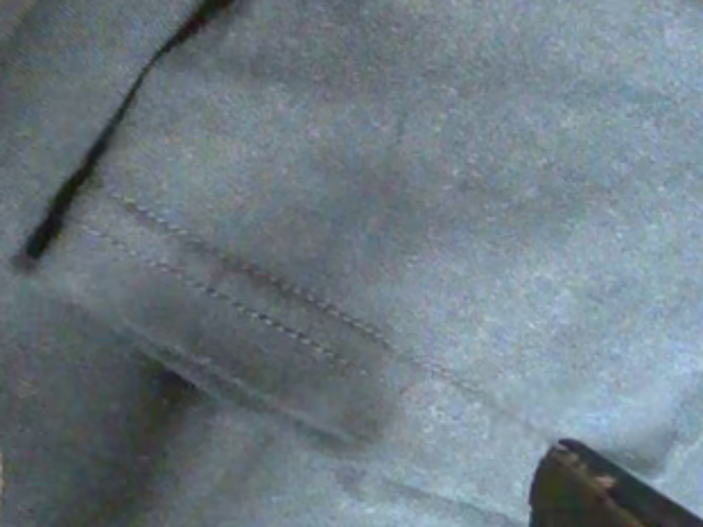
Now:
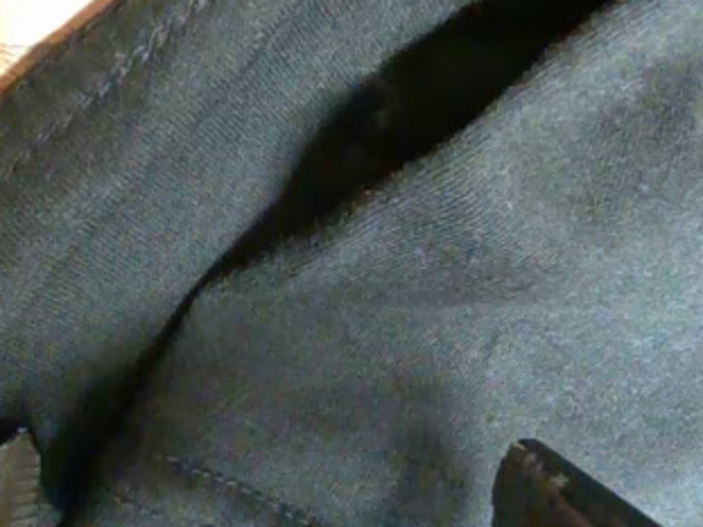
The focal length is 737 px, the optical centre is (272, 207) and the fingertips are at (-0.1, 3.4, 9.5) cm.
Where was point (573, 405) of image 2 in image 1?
[476, 177]
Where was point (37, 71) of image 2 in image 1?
out of view
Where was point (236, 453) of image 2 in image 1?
[187, 207]
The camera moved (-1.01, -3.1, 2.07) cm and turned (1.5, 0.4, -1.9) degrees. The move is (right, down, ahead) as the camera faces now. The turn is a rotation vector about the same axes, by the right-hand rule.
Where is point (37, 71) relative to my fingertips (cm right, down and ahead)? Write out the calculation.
In image 1: out of view, so can't triangulate
Depth ≈ 8.7 cm
Right of the camera = (x - centre x) * depth / focal length = (37 - 272) * 8.7 / 737 = -2.8 cm
Down from the camera = (y - centre y) * depth / focal length = (71 - 207) * 8.7 / 737 = -1.6 cm
Offset = (right, down, depth) - fingertips = (-2.8, -1.6, 8.7) - (-0.1, 3.4, 9.5) = (-2.7, -5.0, -0.8) cm
Is that point where the fingertips would close? no
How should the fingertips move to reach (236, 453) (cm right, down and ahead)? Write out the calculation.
In image 1: (187, 207)
Lens distortion: small
Without the rotation = (187, 207) rotated by (-1.5, -0.4, 1.9) degrees = (181, 223)
Disparity in y = 223 - 453 = -230 px
Pixels from centre = 223 - 207 = 16 px
Depth = (focal length * move down - pixels from centre * move ahead) / disparity = (737 * (-3.1) - 16 * 2.07) / (-230) = (-2284.7 - 33.12) / (-230) = -2317.82 / (-230) = 10.1 cm
Right of the camera = (x - centre x) * depth / focal length = (236 - 272) * 10.1 / 737 = -0.5 cm
Down from the camera = (y - centre y) * depth / focal length = (453 - 207) * 10.1 / 737 = 3.4 cm
Offset = (right, down, depth) - fingertips = (-0.5, 3.4, 10.1) - (-0.1, 3.4, 9.5) = (-0.4, 0.0, 0.6) cm
Is that point where the fingertips would close? yes
